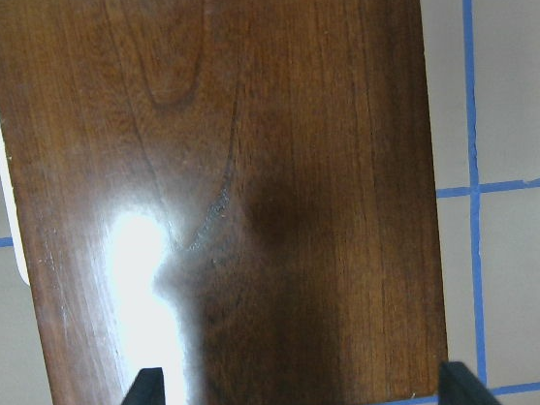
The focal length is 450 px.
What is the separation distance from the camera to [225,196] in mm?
285

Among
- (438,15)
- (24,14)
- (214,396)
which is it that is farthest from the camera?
(438,15)

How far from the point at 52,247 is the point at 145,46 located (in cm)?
13.7

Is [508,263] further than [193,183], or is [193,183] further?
[508,263]

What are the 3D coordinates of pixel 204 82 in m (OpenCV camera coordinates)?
(-0.041, -0.074, 0.278)

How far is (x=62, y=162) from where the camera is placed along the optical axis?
0.276 m

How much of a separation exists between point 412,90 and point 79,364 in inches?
10.88

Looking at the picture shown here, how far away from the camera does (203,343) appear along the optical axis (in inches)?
11.53

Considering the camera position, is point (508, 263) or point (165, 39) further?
point (508, 263)

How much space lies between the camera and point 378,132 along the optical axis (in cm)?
28.6

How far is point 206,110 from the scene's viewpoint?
0.279m

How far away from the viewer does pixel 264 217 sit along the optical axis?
0.945 feet

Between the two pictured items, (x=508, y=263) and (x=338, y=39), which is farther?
(x=508, y=263)

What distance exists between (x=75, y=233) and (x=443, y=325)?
24.7 cm

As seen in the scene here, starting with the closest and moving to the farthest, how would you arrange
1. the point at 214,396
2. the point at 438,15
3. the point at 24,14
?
the point at 24,14 → the point at 214,396 → the point at 438,15

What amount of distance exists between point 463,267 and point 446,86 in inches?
7.95

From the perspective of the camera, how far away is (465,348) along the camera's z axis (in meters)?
0.519

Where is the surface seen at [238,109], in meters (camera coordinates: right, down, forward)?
(-0.019, -0.057, 0.281)

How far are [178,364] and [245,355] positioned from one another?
0.044m

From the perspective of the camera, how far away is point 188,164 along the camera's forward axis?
28.2 centimetres

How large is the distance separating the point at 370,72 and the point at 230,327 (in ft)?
0.612

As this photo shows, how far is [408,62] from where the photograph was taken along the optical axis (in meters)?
0.283

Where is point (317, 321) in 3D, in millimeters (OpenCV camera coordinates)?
(31, 79, 296)
